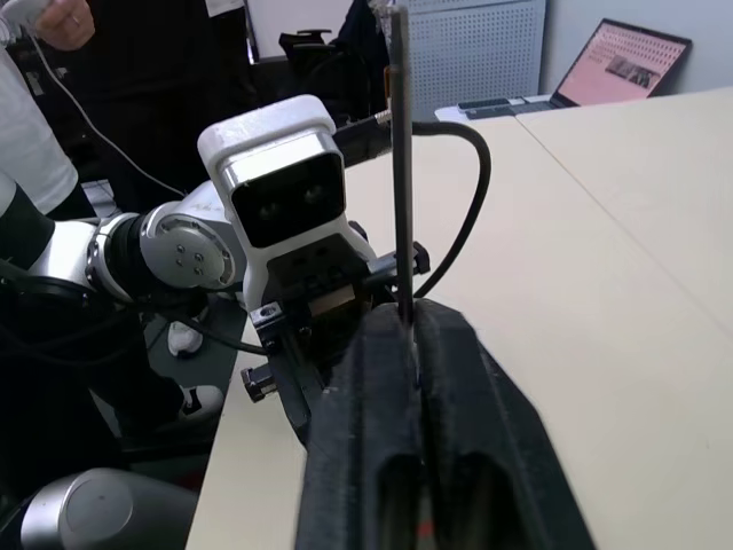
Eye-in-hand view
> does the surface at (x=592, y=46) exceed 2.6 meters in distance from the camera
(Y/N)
N
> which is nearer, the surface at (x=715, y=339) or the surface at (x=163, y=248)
The surface at (x=163, y=248) is nearer.
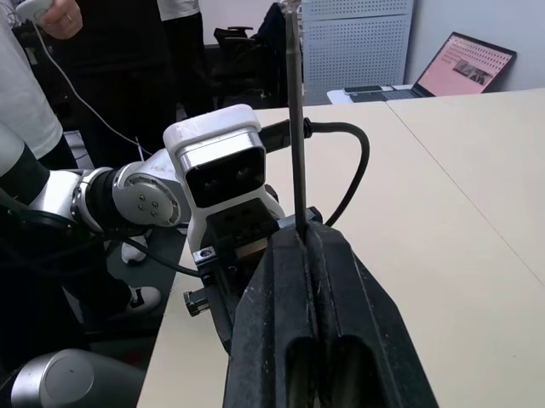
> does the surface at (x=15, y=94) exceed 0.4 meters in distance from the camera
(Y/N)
Y
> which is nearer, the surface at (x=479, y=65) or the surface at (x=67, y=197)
The surface at (x=67, y=197) is nearer.
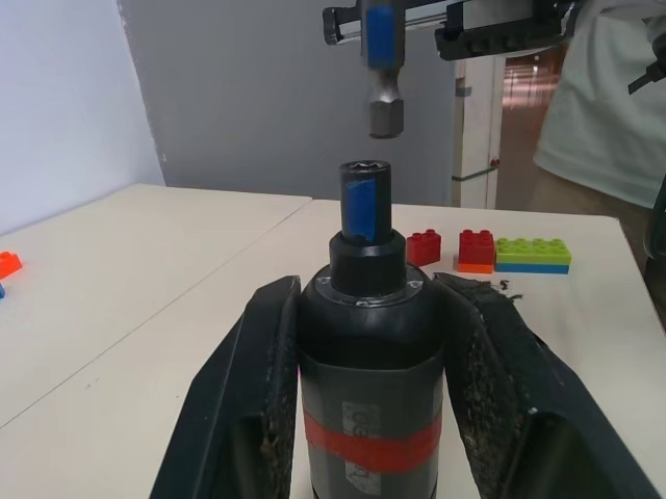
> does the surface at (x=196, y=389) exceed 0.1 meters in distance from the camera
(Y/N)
N
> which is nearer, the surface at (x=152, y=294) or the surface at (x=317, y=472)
The surface at (x=317, y=472) is nearer.
